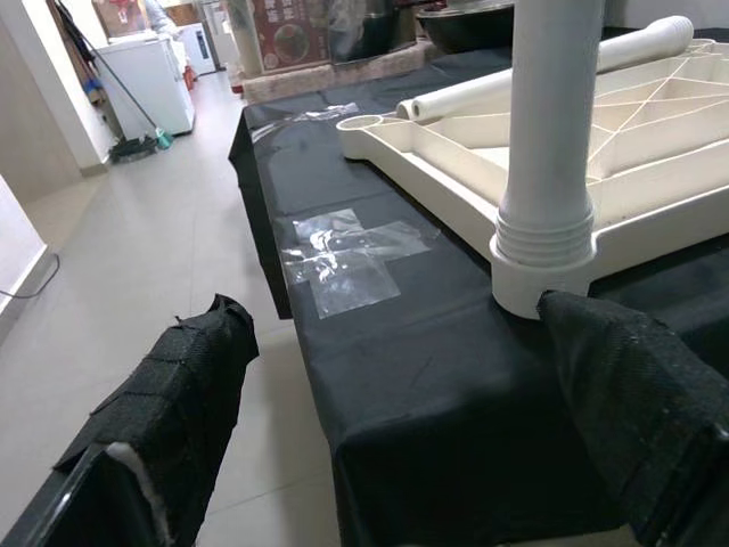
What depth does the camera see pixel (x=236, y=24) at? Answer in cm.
117.5 cm

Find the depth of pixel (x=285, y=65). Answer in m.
1.208 m

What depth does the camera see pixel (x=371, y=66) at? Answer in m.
1.218 m

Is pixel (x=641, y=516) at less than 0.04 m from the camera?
no

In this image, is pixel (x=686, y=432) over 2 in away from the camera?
yes

